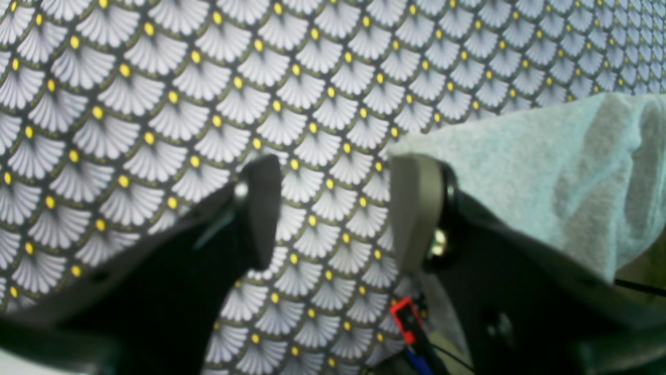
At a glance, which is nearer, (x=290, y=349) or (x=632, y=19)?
(x=290, y=349)

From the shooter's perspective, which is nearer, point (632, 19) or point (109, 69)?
point (109, 69)

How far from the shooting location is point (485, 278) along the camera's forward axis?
76 millimetres

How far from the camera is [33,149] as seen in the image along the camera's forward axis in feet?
0.496

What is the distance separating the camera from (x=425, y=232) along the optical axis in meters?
0.088

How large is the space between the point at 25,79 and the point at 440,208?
22.1 cm

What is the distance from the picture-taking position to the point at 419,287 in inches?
8.54

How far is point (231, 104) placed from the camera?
17.8 centimetres

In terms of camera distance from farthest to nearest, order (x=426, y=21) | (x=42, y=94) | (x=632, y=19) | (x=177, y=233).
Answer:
1. (x=632, y=19)
2. (x=426, y=21)
3. (x=42, y=94)
4. (x=177, y=233)

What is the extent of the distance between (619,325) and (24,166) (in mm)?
244

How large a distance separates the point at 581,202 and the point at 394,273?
0.168 m

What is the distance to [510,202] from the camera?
0.730 ft

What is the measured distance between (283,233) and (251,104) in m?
0.086

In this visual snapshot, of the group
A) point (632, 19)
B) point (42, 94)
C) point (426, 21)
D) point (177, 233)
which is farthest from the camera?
point (632, 19)

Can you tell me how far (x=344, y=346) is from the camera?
200mm

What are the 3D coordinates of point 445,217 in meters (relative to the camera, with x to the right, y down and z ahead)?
(0.032, 0.008, 0.084)

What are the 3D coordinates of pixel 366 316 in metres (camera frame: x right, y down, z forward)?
(0.020, 0.091, 0.205)

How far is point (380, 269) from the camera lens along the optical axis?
0.208 meters

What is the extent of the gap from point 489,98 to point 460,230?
188mm

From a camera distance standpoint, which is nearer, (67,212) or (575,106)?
(67,212)

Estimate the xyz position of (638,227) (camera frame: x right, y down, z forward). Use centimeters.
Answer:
(25.7, 3.1, 23.7)

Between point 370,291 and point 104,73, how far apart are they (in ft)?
0.706

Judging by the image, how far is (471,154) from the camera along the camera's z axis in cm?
21.8
